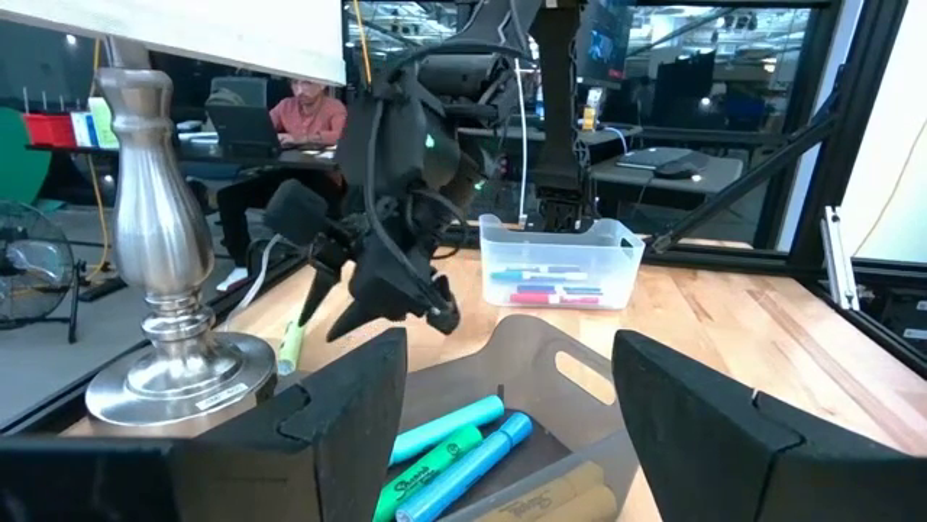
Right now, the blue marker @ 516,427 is 25.1 cm from the gripper tips.
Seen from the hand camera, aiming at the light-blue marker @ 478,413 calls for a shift down.
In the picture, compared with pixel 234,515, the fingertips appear higher.
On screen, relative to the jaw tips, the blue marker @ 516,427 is lower.
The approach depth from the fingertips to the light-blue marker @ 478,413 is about 19.3 cm.
